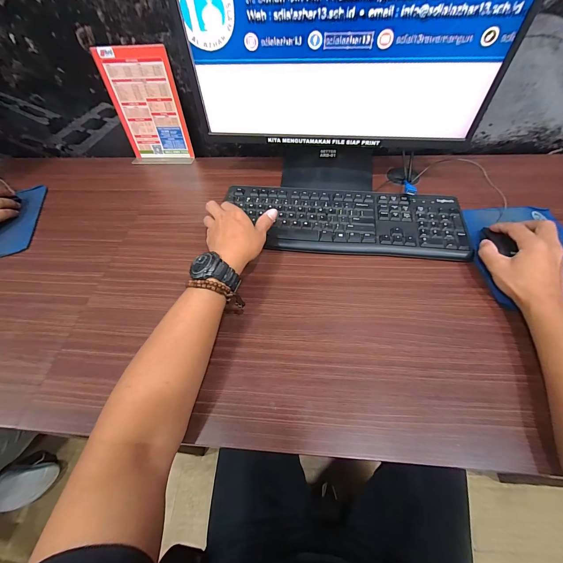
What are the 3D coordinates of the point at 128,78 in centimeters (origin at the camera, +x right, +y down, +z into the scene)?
(-31.6, -42.0, 55.0)

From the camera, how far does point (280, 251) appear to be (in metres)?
0.462

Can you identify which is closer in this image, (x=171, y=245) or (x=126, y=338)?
(x=126, y=338)

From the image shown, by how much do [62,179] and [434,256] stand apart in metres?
0.823

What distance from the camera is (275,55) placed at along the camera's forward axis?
1.395 ft

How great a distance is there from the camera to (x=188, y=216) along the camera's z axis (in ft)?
1.804

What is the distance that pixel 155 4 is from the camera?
0.465 metres

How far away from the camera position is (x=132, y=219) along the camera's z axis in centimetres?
53.5

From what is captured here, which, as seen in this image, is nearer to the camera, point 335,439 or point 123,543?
point 123,543

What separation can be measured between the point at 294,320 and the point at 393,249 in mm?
204

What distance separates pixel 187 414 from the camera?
0.990 feet

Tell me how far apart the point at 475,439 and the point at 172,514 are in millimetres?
985

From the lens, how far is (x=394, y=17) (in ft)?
1.213

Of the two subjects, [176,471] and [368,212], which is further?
[176,471]

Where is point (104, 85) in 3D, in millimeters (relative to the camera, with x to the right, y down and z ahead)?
(-375, -416, 565)

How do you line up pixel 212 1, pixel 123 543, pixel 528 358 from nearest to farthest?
pixel 123 543 → pixel 528 358 → pixel 212 1

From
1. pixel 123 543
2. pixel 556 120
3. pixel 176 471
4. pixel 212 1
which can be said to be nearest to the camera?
pixel 123 543

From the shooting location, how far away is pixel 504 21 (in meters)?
0.358

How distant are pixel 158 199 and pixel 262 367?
438 millimetres

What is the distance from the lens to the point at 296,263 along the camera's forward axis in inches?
17.71

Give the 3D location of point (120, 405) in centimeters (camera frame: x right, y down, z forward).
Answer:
(-15.5, 11.9, 25.6)

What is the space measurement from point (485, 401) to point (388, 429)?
124mm

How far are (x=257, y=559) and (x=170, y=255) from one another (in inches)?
20.36
